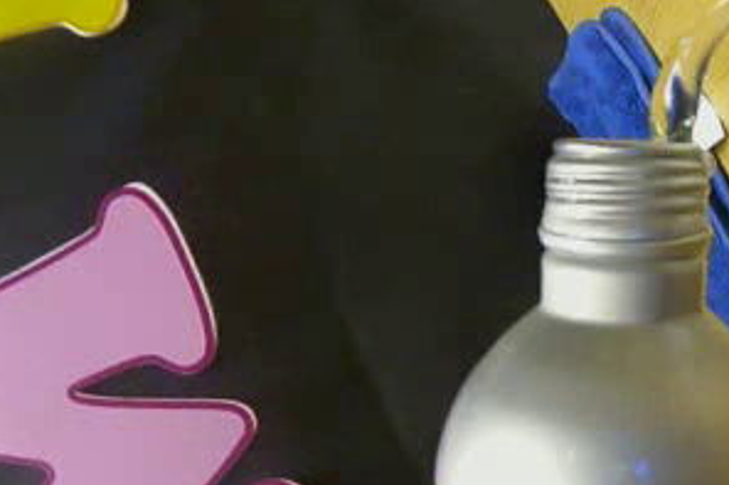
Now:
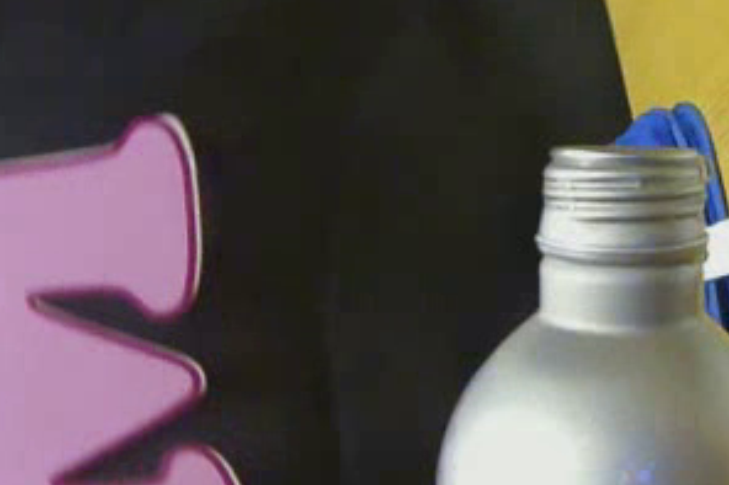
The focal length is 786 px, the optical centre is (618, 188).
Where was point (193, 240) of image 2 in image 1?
[198, 289]
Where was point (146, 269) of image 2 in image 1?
[165, 331]
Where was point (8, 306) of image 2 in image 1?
[54, 406]
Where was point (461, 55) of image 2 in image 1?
[389, 37]
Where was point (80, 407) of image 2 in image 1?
[153, 478]
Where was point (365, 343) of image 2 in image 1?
[396, 334]
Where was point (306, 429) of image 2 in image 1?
[362, 426]
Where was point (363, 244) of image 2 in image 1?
[360, 242]
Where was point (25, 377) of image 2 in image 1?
[95, 467]
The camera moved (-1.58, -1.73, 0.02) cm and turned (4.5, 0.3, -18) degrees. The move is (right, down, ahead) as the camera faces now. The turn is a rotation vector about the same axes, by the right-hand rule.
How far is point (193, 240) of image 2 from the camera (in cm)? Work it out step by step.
Match in image 1: (198, 289)
Lens distortion: too large to triangulate
Depth by eye ≈ 45.0 cm
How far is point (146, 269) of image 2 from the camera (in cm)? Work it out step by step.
Match in image 1: (165, 331)
Lens distortion: too large to triangulate
Depth by eye ≈ 43.1 cm
